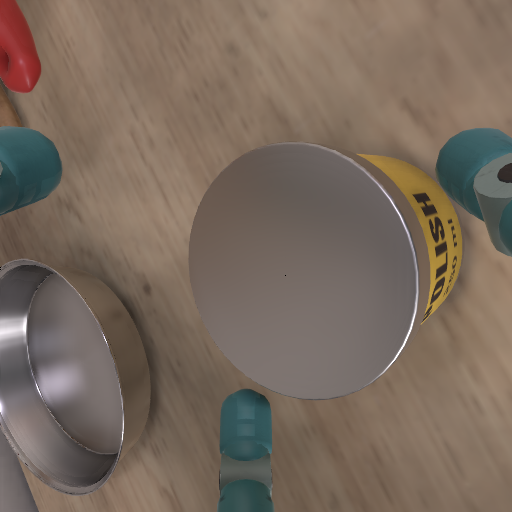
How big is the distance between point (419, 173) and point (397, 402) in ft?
0.332

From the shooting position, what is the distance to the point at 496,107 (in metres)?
0.171

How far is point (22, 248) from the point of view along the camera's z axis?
35.8 cm

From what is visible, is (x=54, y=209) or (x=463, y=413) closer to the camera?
(x=463, y=413)

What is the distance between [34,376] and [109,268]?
118 millimetres

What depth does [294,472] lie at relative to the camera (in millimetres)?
246

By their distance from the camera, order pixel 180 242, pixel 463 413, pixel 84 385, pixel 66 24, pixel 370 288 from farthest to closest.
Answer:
pixel 84 385 > pixel 66 24 > pixel 180 242 > pixel 463 413 > pixel 370 288

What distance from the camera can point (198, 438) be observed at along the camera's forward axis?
0.925ft

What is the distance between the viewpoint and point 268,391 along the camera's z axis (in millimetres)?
248

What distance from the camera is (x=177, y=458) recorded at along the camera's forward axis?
0.968 feet

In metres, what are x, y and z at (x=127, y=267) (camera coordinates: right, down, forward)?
(-0.080, 0.007, 0.295)

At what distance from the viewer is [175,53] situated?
249mm

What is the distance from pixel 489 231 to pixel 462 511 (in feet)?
0.508

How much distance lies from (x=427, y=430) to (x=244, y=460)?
93mm

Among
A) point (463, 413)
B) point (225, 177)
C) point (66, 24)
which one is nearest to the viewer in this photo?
point (225, 177)

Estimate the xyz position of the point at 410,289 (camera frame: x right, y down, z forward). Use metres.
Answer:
(0.040, 0.009, 0.122)

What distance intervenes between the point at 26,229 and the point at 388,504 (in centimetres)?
29.9

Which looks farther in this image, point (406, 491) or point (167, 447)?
point (167, 447)

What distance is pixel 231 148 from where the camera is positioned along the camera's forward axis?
0.238m

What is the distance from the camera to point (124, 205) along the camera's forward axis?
0.288 meters

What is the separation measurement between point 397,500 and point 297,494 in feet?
0.180

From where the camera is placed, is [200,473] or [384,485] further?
[200,473]

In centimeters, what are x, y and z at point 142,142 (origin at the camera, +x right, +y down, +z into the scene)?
(-6.5, -6.5, 27.1)
